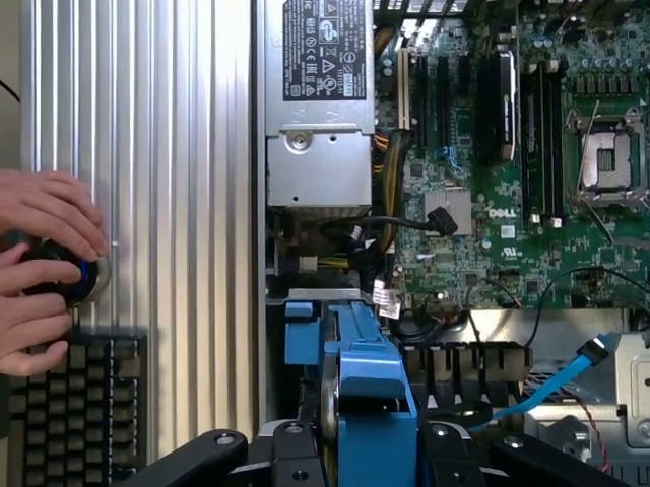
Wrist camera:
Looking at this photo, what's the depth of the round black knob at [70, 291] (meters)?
That's 0.374 m.
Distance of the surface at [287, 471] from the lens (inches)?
Estimated at 3.5 in.
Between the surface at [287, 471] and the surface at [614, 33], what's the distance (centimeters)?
It's about 48.7 cm.
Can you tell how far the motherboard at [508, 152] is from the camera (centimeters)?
About 31.8 cm from the camera.
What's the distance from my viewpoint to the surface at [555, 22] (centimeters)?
Roughly 38.2 cm.
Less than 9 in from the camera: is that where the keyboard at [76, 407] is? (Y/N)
N
